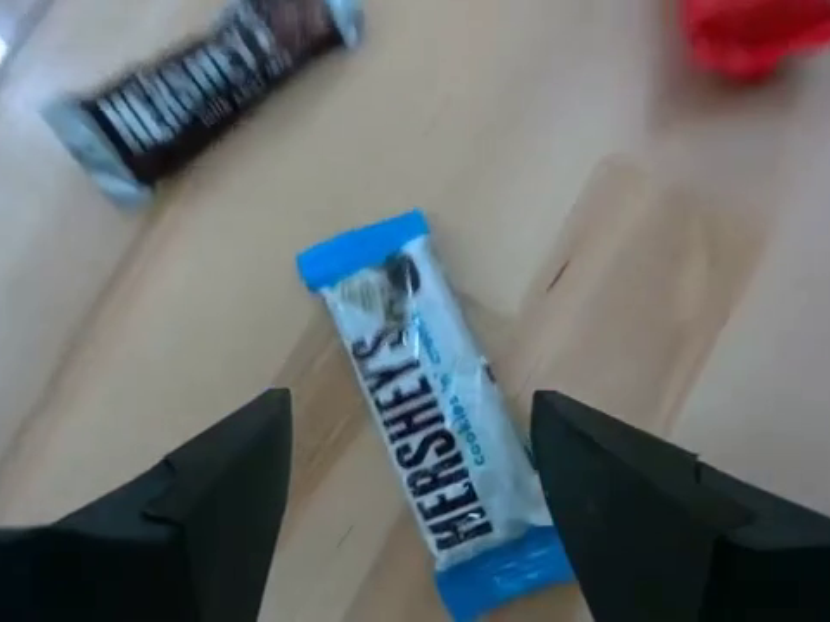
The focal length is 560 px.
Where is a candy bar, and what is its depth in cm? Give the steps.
Pixel: (443, 412)
Endpoints: (384, 439), (498, 389)
Size in the image = √((498 − 384)² + (439 − 389)²) = 124 px
Physical size ≈ 2.8 cm
Depth = focal length × physical size ÷ size in the image = 560 × 2.8 ÷ 124 = 12.6 cm
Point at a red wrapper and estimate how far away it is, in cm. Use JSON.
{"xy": [763, 31], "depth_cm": 12.5}
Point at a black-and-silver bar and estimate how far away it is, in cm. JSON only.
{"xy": [206, 82], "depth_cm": 14.4}
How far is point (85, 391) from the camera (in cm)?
14.8
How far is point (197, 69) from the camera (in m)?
0.143
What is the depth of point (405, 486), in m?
0.125
